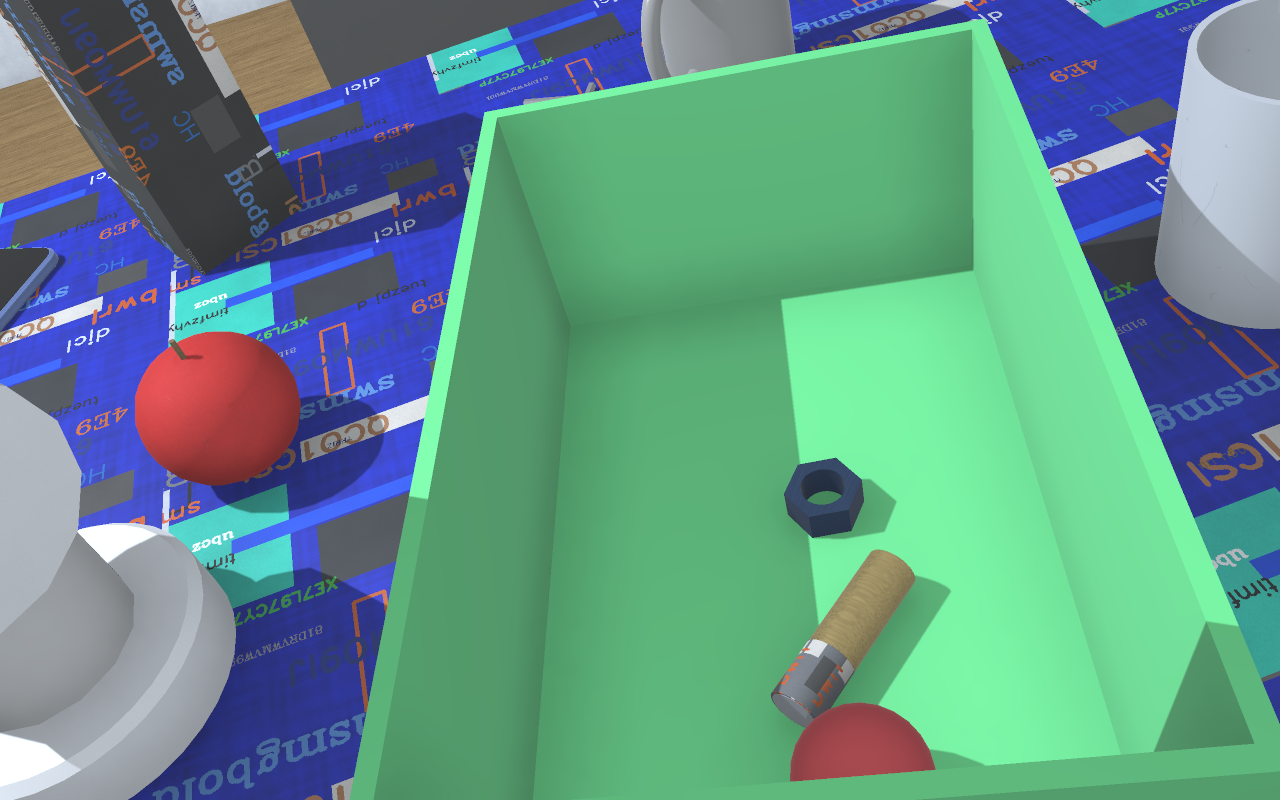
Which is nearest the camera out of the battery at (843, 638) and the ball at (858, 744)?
the ball
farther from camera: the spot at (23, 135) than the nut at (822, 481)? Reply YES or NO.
YES
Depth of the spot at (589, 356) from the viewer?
approx. 514 mm
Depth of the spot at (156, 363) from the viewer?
approx. 481 mm
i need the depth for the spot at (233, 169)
approx. 620 mm
